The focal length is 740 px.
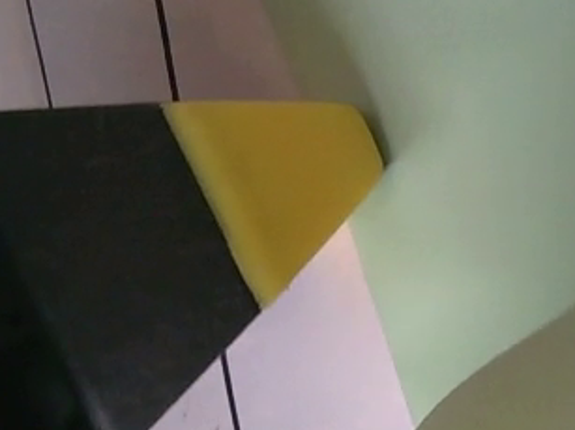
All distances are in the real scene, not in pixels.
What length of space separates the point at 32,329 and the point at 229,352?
9.6cm

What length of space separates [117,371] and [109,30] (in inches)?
5.50

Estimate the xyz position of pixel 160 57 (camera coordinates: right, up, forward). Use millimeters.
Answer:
(-33, 42, 208)

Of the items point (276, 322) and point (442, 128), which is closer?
point (442, 128)

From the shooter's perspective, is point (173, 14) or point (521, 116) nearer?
point (521, 116)

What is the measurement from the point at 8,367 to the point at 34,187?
3.1cm

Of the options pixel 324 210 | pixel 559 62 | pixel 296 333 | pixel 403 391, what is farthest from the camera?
pixel 296 333

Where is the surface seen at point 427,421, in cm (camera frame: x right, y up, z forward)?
(2.6, -3.9, 13.5)

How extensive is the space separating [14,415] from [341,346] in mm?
70

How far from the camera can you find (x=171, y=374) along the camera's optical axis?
11.9cm

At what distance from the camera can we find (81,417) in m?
0.122

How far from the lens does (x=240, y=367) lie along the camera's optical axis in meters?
0.208

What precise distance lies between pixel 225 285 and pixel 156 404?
0.022 m

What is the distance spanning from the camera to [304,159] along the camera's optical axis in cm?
12.7

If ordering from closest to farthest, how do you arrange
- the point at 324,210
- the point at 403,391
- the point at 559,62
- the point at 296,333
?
the point at 559,62 < the point at 324,210 < the point at 403,391 < the point at 296,333

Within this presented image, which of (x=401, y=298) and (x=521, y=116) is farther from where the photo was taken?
(x=401, y=298)

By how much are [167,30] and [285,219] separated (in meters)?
0.098

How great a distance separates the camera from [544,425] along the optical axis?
117 millimetres

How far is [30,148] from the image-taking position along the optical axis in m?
0.116

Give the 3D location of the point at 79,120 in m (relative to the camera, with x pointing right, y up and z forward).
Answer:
(-0.031, 0.014, 0.116)

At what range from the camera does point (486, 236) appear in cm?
12.3

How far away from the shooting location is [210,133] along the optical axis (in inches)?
4.63

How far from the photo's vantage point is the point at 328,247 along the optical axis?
0.162 m
